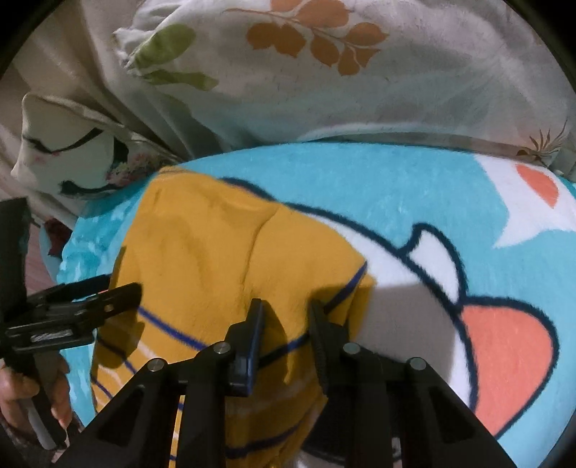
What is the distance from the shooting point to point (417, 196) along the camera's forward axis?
5.31 inches

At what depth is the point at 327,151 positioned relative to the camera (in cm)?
17.8

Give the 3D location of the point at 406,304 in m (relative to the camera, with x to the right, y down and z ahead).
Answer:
(0.072, 0.034, 0.114)

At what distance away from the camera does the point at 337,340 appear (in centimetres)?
8.1

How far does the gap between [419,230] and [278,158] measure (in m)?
0.14

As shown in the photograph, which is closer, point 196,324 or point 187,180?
point 196,324

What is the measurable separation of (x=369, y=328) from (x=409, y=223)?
0.243 feet

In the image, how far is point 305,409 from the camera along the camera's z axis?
3.55 inches

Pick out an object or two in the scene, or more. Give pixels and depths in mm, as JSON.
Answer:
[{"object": "garment", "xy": [216, 252], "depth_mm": 141}]

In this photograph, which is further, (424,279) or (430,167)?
(430,167)

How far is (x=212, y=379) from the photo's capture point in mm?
57

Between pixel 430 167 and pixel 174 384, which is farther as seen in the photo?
pixel 430 167

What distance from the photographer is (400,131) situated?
139 mm

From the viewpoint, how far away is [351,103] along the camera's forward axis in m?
0.13

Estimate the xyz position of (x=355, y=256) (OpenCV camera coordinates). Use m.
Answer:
(0.041, 0.006, 0.122)

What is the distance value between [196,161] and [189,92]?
110mm

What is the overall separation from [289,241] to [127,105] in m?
0.30

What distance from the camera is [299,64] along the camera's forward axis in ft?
0.35
